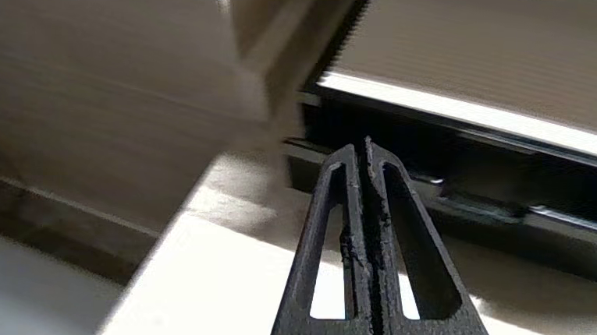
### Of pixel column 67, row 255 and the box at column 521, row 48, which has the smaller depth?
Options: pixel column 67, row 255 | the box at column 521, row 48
the box at column 521, row 48

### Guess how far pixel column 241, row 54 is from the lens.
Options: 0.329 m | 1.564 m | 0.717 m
0.329 m

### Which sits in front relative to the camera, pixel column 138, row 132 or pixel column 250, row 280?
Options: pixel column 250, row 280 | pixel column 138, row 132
pixel column 250, row 280

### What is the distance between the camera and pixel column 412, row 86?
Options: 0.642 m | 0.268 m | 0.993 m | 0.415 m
0.268 m

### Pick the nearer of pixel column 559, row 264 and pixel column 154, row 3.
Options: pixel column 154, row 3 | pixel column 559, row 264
pixel column 559, row 264

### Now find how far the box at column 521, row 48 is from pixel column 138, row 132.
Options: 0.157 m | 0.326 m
0.326 m

